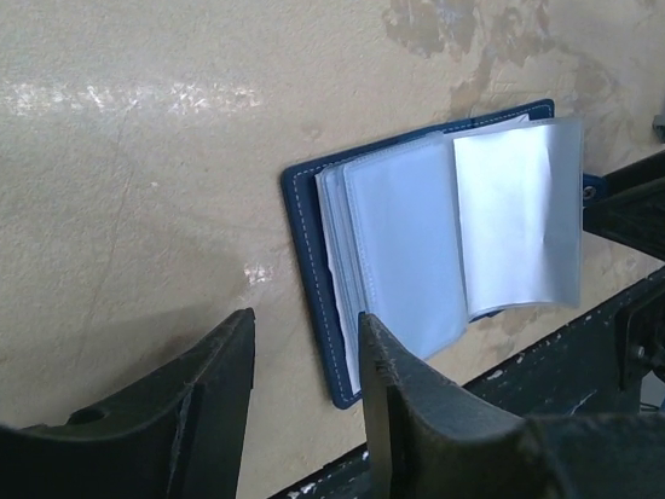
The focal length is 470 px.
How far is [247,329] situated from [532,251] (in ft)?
0.53

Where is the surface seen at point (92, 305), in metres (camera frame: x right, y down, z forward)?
(-0.070, 0.016, 0.137)

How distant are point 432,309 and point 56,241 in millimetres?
149

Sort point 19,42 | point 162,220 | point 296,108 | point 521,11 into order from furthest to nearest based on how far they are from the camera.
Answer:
point 521,11, point 296,108, point 162,220, point 19,42

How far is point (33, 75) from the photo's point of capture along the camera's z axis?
0.394 feet

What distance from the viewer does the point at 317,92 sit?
174 millimetres

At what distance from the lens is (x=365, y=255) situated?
7.24 inches

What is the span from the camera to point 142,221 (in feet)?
0.47

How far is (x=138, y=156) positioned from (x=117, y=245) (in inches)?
1.08

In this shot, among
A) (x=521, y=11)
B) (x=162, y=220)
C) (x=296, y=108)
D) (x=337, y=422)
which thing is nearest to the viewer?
(x=162, y=220)

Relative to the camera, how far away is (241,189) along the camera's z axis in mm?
161

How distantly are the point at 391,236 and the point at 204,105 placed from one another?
0.285 ft

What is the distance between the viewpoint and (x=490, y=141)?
210 millimetres

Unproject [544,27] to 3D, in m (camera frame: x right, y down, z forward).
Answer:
(0.117, -0.123, 0.257)

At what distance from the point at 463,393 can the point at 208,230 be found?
0.331 ft

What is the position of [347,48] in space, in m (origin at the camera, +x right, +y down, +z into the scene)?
(0.006, -0.077, 0.179)

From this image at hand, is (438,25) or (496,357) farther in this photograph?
(496,357)

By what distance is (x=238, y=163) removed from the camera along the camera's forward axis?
0.16 m

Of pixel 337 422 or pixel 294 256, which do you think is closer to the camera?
pixel 294 256

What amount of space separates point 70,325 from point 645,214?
0.25 metres

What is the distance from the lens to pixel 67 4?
0.12 m

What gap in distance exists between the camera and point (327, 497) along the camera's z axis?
206mm

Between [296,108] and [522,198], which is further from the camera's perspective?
[522,198]
